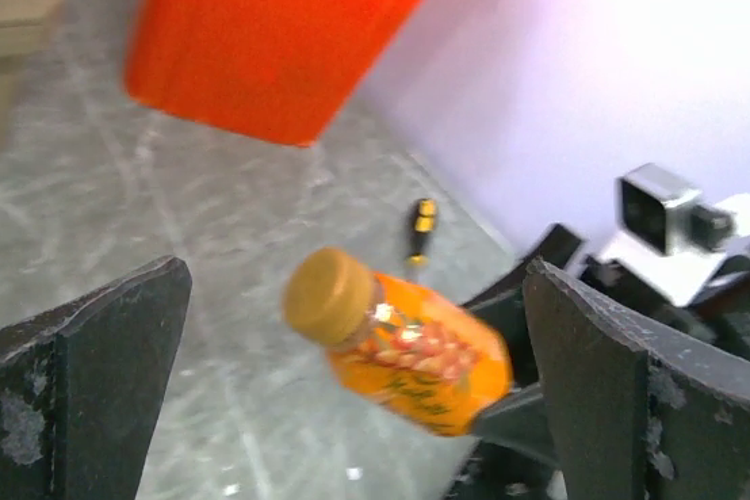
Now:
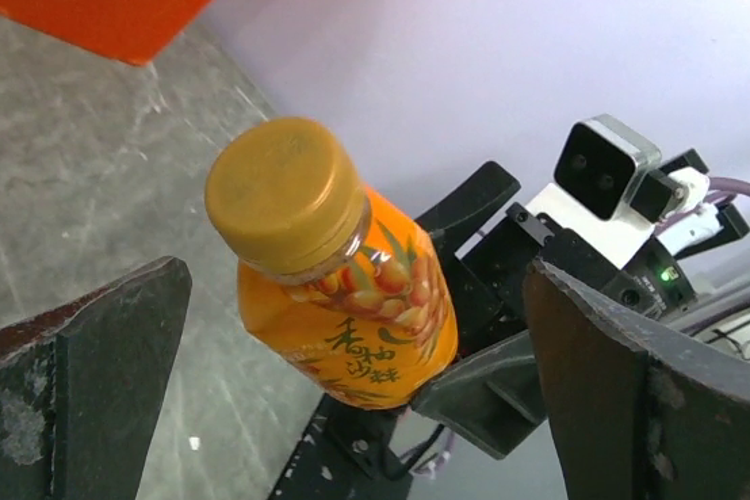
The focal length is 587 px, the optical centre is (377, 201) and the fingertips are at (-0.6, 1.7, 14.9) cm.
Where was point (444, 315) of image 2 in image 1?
[472, 361]
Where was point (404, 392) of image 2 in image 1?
[462, 421]
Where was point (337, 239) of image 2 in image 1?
[355, 318]
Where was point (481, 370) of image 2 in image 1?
[527, 401]
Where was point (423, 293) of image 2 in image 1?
[432, 347]
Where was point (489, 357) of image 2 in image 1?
[534, 390]
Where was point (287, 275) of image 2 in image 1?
[336, 346]
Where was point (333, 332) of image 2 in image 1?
[386, 381]
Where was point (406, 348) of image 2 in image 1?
[439, 387]
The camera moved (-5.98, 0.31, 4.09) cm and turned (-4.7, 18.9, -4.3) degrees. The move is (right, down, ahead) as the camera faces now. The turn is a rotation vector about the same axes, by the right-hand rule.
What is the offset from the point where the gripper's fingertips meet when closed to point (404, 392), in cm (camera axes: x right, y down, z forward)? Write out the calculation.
In image 1: (462, 421)
Lens distortion: small
Corrected for the turn = (462, 421) rotated by (4.7, -18.9, 4.3) degrees = (252, 368)
Parallax in x = 252 - 404 = -152 px
Pixels from centre = 252 - 377 = -125 px
Depth = (focal length · move right - pixels from centre · move ahead) / parallax = (587 · (-5.98) - (-125) · 4.09) / (-152) = (-3510.26 - (-511.25)) / (-152) = -2999.01 / (-152) = 19.7 cm
Right of the camera = (x - centre x) · depth / focal length = (404 - 377) · 19.7 / 587 = 0.9 cm
Down from the camera = (y - centre y) · depth / focal length = (392 - 201) · 19.7 / 587 = 6.4 cm
From the fingertips = (right, down, depth) - fingertips = (0.9, 6.4, 19.7) - (-0.6, 1.7, 14.9) = (1.5, 4.7, 4.8) cm
Would closing now pinch that exact spot? no
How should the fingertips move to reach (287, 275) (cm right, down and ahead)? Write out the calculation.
In image 1: (336, 346)
Lens distortion: small
Corrected for the turn = (336, 346) rotated by (4.7, -18.9, 4.3) degrees = (122, 294)
Parallax in x = 122 - 287 = -165 px
Pixels from centre = 122 - 377 = -255 px
Depth = (focal length · move right - pixels from centre · move ahead) / parallax = (587 · (-5.98) - (-255) · 4.09) / (-165) = (-3510.26 - (-1042.95)) / (-165) = -2467.31 / (-165) = 15.0 cm
Right of the camera = (x - centre x) · depth / focal length = (287 - 377) · 15.0 / 587 = -2.3 cm
Down from the camera = (y - centre y) · depth / focal length = (275 - 201) · 15.0 / 587 = 1.9 cm
From the fingertips = (right, down, depth) - fingertips = (-2.3, 1.9, 15.0) - (-0.6, 1.7, 14.9) = (-1.7, 0.2, 0.1) cm
Would closing now pinch that exact spot? yes
